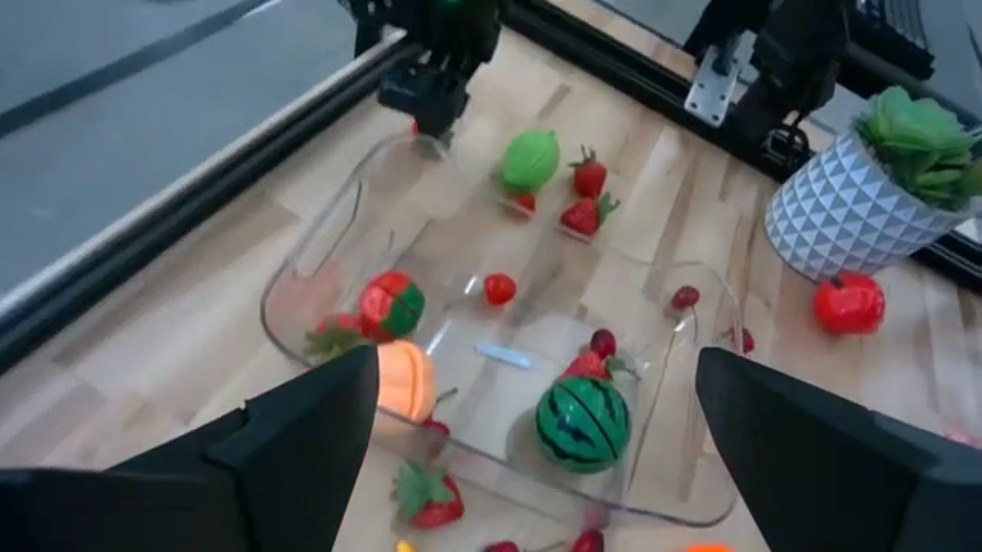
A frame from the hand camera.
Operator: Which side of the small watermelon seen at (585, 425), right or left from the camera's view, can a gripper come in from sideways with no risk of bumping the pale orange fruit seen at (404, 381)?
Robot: right
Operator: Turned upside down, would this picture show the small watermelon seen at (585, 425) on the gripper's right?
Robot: no
